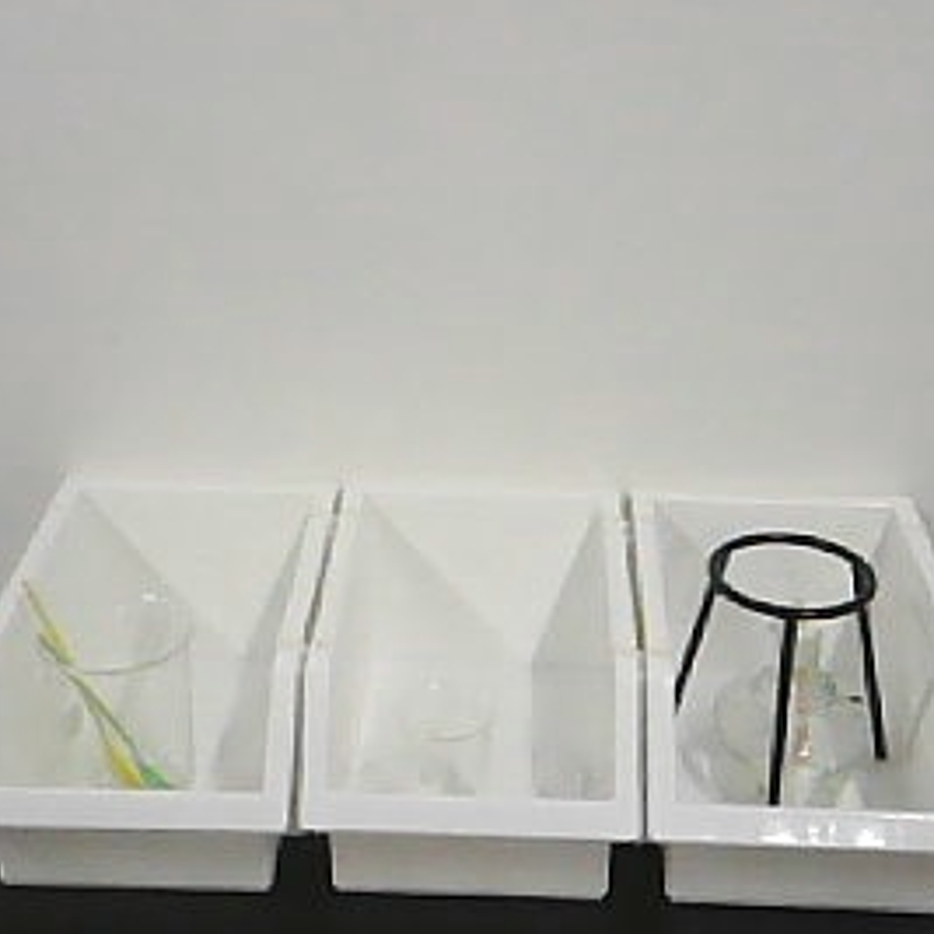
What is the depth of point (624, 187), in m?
0.884
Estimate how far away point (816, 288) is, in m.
0.898
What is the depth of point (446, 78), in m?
0.868
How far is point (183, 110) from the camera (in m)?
0.879
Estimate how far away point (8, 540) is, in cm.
98.2
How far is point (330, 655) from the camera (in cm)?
80.6
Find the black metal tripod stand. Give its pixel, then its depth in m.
(865, 571), 0.938 m
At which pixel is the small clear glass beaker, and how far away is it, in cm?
(446, 725), 92.6 cm
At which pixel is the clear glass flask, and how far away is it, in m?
(827, 715), 0.861 m
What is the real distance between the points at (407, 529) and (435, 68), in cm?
25.3
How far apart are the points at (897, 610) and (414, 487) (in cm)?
26.9
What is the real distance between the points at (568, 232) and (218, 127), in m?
0.188
